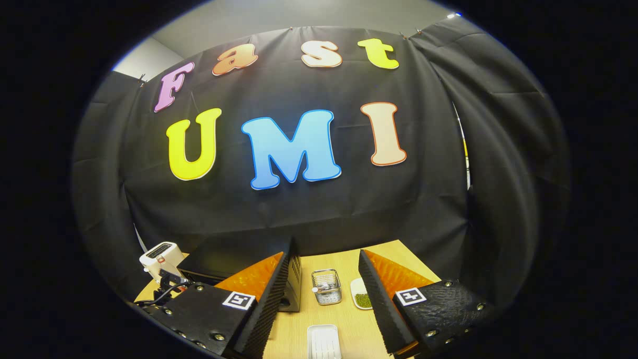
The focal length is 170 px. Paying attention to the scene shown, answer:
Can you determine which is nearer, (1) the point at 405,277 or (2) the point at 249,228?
(1) the point at 405,277

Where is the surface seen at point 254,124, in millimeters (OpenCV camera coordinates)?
(-247, -239, 578)

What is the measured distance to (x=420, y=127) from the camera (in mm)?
621

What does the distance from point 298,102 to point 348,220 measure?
566mm

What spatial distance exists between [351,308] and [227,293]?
1.487 ft

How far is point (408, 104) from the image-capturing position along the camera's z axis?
61.3 cm

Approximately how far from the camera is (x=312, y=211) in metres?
0.638

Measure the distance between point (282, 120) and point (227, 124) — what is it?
0.228 meters

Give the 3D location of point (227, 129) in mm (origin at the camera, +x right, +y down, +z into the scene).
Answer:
(-363, -229, 565)

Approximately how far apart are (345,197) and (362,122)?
1.133 feet

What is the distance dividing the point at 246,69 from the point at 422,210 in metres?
1.080

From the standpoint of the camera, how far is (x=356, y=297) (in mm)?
362

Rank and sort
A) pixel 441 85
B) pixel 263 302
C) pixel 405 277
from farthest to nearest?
pixel 441 85 > pixel 405 277 > pixel 263 302

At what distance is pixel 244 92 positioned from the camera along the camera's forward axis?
0.554 metres

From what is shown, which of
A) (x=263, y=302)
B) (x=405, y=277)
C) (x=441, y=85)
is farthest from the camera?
(x=441, y=85)

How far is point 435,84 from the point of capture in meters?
0.547

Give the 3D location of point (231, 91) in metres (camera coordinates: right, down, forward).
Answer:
(-0.365, -0.422, 0.543)

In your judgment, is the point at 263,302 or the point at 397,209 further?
the point at 397,209

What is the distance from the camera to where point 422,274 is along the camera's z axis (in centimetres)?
38.5

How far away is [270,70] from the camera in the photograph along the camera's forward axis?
21.86 inches

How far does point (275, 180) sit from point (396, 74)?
2.610 feet

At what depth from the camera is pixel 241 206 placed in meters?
0.610
